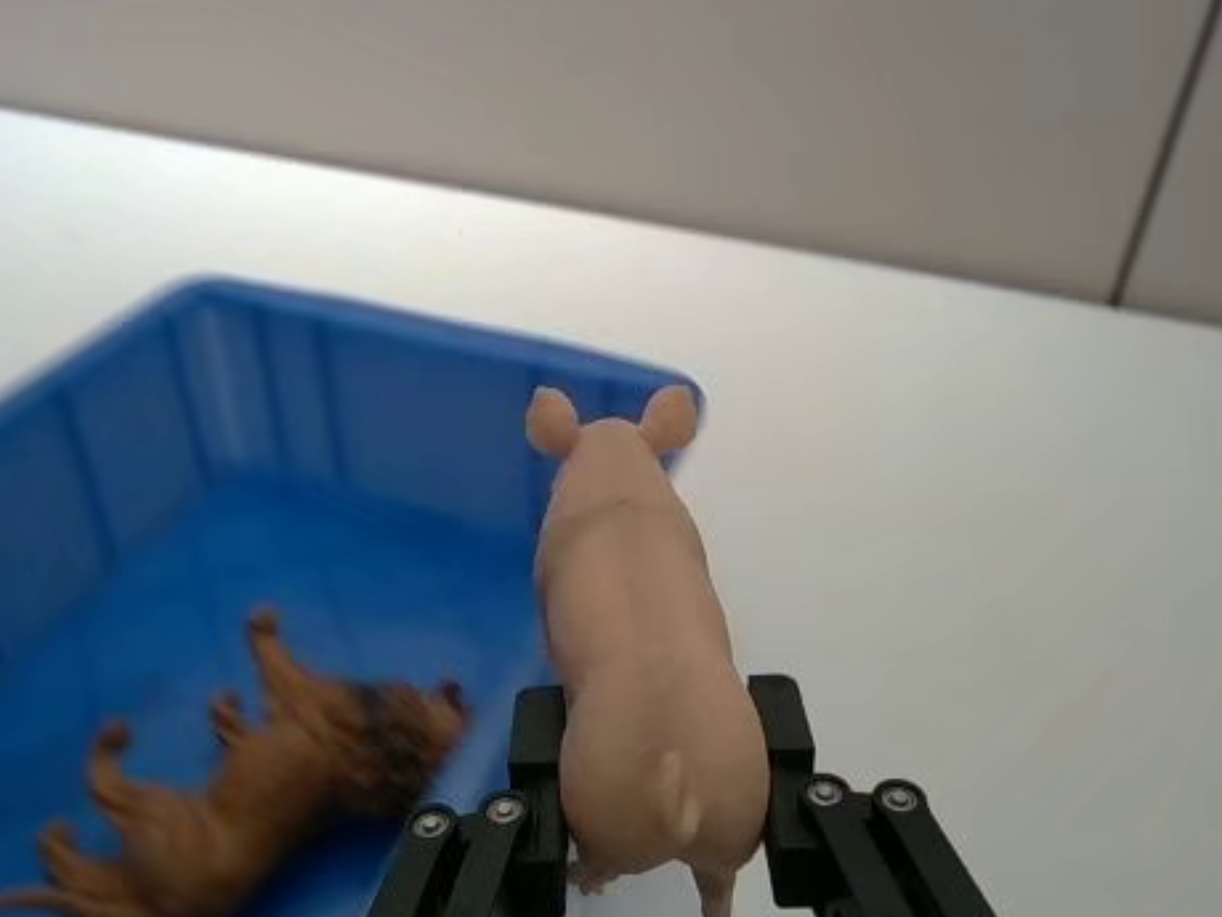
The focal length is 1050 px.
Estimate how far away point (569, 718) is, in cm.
15.1
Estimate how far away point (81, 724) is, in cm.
28.1
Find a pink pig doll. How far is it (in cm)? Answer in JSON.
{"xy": [636, 610], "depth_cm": 15.8}
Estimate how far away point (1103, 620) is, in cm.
34.3
